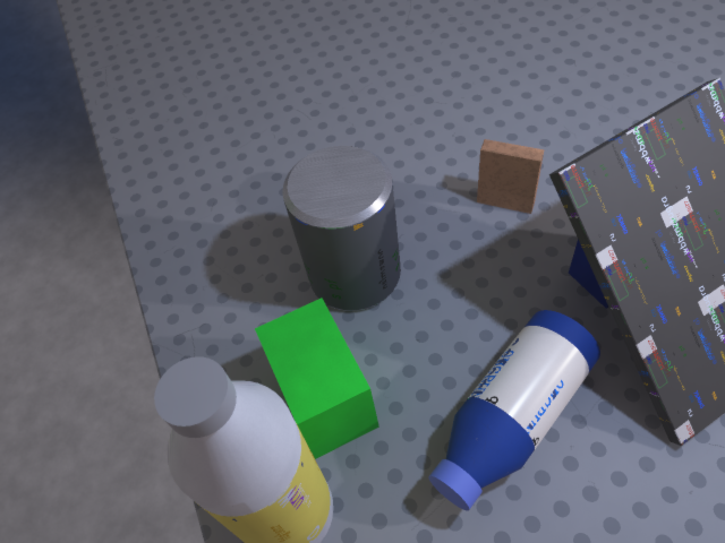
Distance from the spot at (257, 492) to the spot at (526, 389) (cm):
17.9
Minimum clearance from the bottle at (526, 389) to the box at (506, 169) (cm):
11.5
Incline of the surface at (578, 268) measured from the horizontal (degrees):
90
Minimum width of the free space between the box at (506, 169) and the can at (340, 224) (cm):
8.6
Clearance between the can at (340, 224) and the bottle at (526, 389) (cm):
10.2
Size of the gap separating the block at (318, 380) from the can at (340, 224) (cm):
2.7
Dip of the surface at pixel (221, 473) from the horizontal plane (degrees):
65
